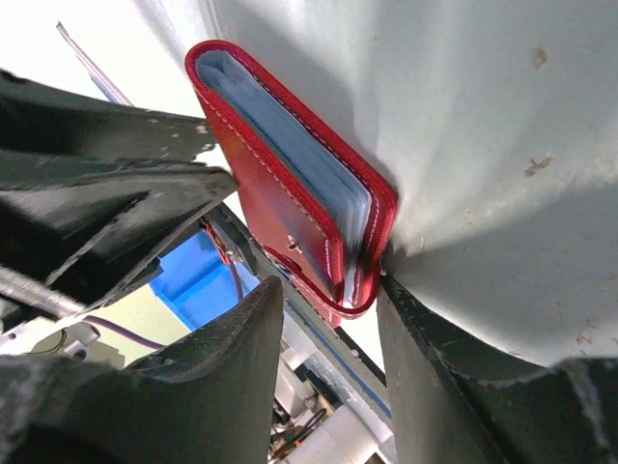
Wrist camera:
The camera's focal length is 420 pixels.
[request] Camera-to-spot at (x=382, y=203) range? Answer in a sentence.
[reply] I'd say 102 millimeters.
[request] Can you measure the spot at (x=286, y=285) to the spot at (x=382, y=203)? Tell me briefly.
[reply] 256 millimeters
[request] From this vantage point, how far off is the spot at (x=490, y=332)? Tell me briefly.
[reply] Maybe 107 millimeters.
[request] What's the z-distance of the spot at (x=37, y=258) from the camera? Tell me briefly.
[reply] Around 154 millimeters.
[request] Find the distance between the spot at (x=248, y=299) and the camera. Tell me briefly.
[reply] Approximately 117 millimeters.
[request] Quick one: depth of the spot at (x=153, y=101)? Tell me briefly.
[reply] Depth: 305 millimeters.
